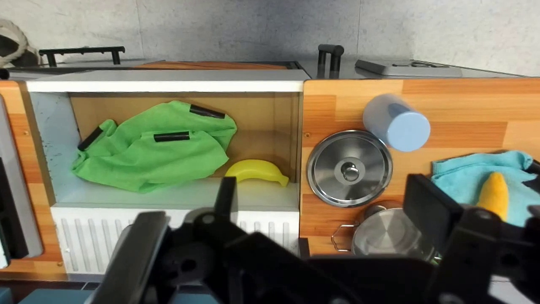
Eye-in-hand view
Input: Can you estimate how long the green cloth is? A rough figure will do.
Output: 10 in
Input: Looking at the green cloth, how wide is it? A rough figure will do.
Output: 4 in
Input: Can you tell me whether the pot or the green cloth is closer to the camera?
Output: The pot
